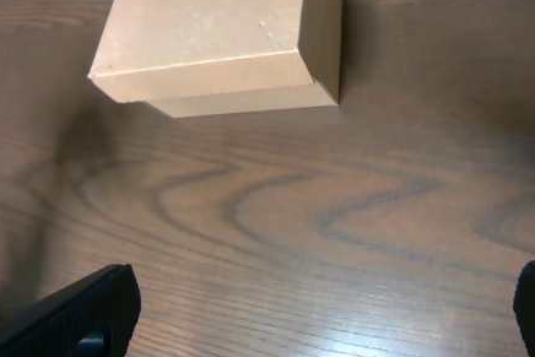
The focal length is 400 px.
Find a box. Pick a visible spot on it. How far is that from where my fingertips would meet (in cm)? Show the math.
Where the fingertips would meet: pixel (323, 293), depth ≈ 9.5 cm
Box: pixel (220, 44), depth ≈ 30.5 cm
Ahead = object depth − fingertip depth = 30.5 − 9.5 = 21.0 cm
Right of the fingertips ≈ -7.9 cm
Down from the fingertips ≈ -11.3 cm
Straight-line distance = √(ahead² + right² + down²) = √(21.0² + (-7.9)² + (-11.3)²) = 25.1 cm
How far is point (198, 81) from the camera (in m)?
0.326
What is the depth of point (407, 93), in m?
0.367
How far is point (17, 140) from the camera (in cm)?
51.4
